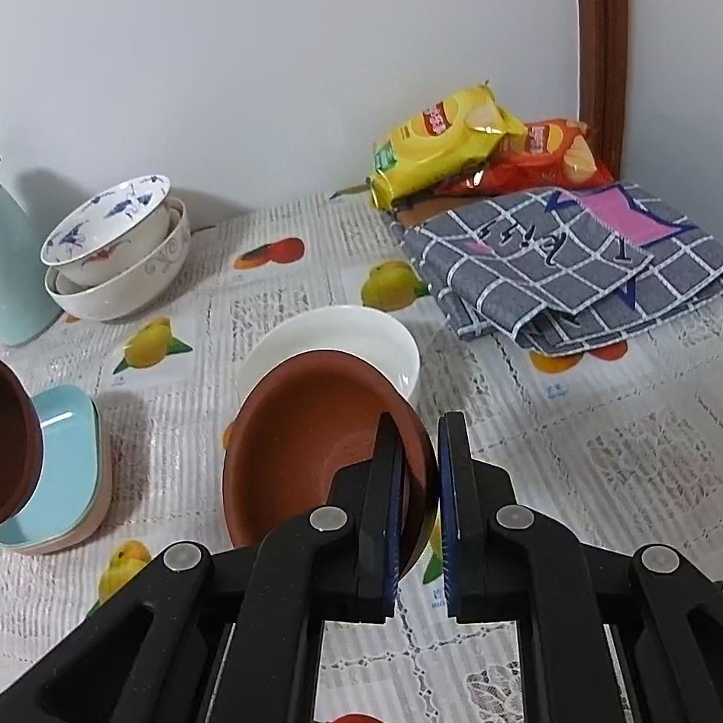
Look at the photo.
Need to know how long the yellow snack bag is before moving on. Use cm. Leave out the unit.
=> 16.2
Length of the straight line joining the yellow snack bag near [447, 139] and the grey checked cloth near [557, 270], in cm? Leave out the unit.
=> 19.8
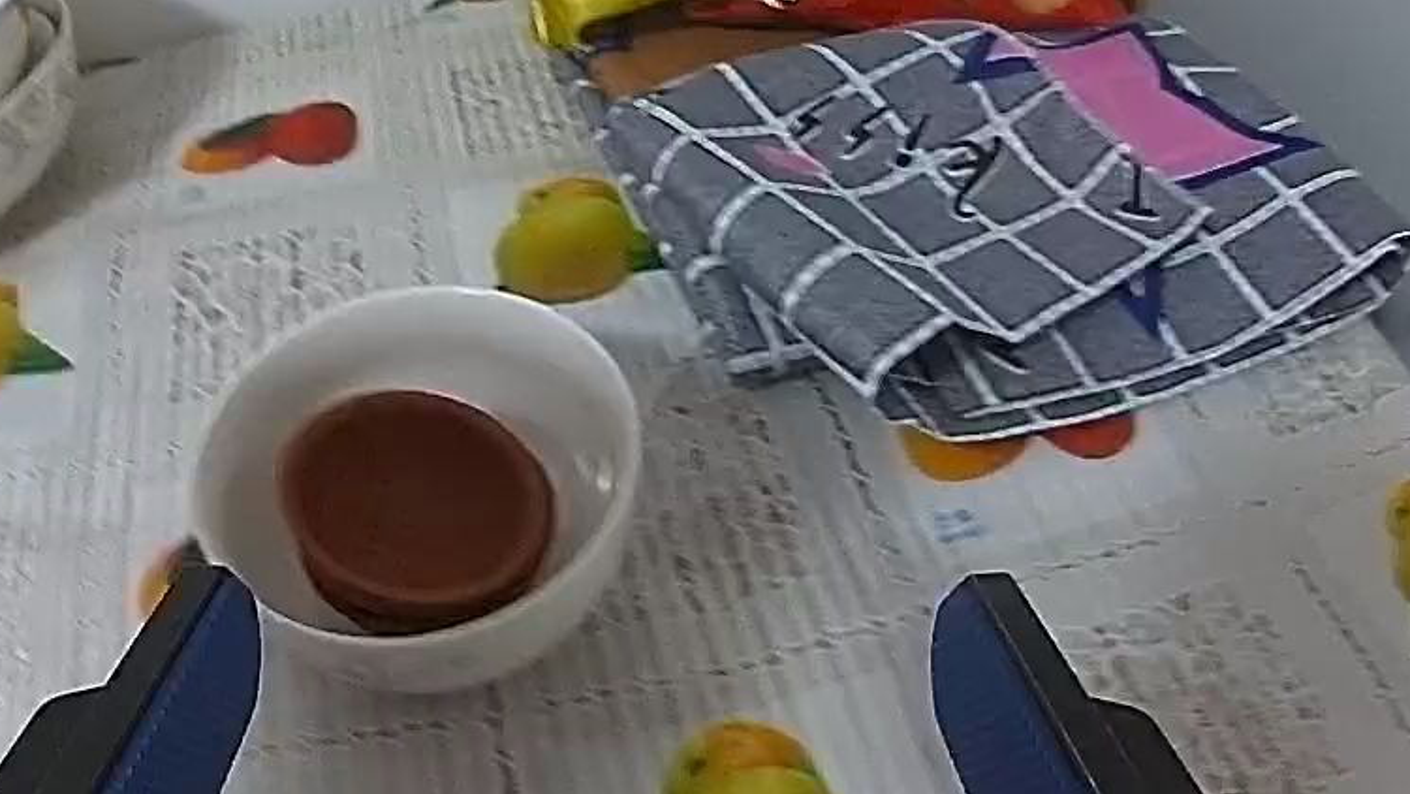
Length of the straight line joining the small brown bowl near [410, 503] and the grey checked cloth near [1018, 232], in cm? Leave out the unit.
=> 22.9
